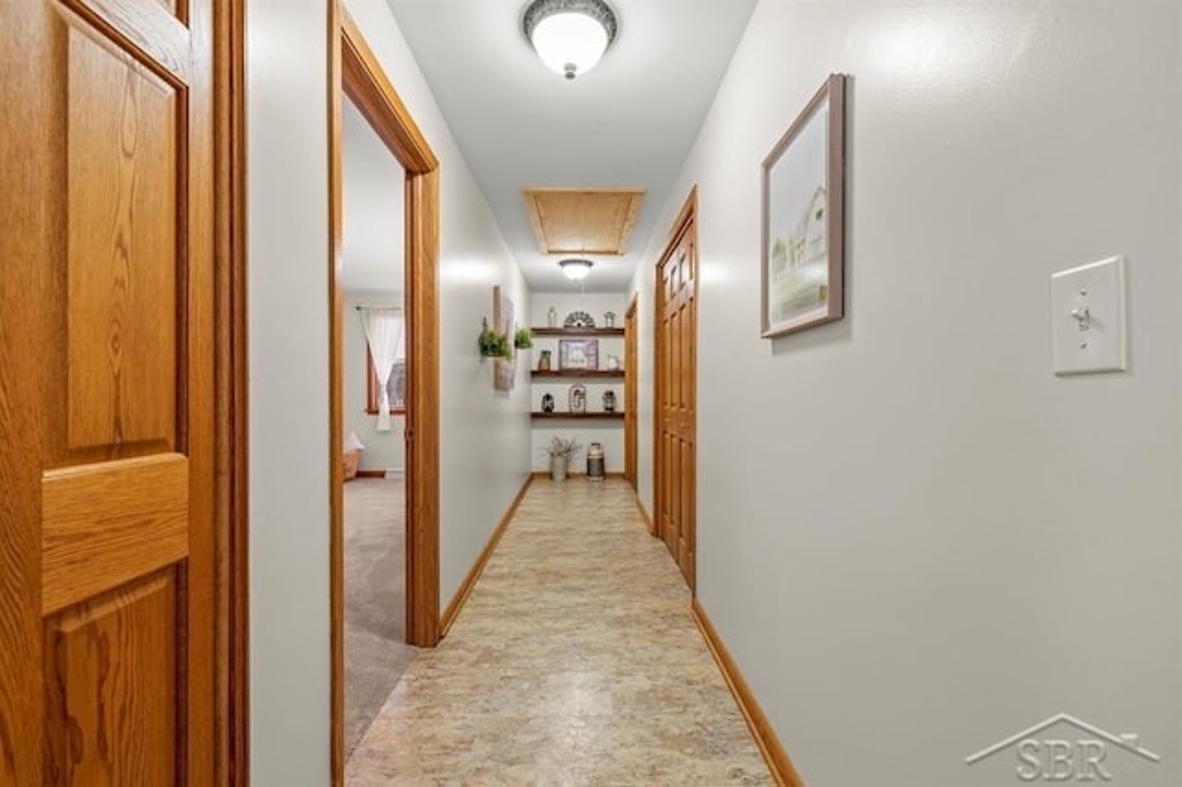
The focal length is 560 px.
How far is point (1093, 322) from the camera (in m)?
0.644
